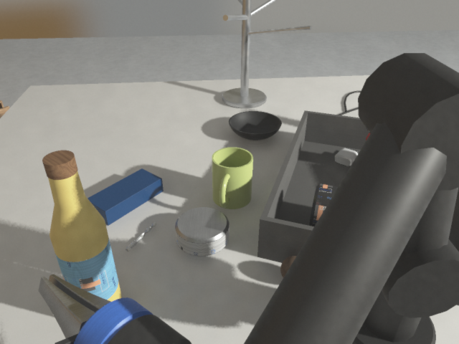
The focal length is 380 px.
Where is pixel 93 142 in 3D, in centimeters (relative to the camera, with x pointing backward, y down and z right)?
(-88.9, -6.7, -31.4)

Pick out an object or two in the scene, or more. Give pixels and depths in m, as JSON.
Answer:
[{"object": "mug", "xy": [232, 177], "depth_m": 0.649}, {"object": "bowl", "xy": [254, 125], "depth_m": 0.957}]

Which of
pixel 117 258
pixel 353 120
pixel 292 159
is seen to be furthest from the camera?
pixel 353 120

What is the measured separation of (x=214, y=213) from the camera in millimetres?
620

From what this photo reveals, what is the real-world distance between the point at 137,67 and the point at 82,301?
3608 mm

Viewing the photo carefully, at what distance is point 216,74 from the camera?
3.543 meters

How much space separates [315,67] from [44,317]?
3636mm

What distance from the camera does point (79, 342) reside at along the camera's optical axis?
304 mm

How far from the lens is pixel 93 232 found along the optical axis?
1.377 feet

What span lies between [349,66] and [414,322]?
12.137 ft

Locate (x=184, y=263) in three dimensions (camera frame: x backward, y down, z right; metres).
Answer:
(-0.577, 0.137, -0.067)

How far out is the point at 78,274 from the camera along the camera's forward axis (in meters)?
0.434

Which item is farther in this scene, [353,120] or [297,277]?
[353,120]

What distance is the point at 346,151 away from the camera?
2.668 ft

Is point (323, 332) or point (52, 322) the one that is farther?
point (52, 322)

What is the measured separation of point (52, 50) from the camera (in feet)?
13.730

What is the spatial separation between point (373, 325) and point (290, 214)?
26.1 cm

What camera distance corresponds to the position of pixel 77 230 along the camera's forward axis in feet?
1.341
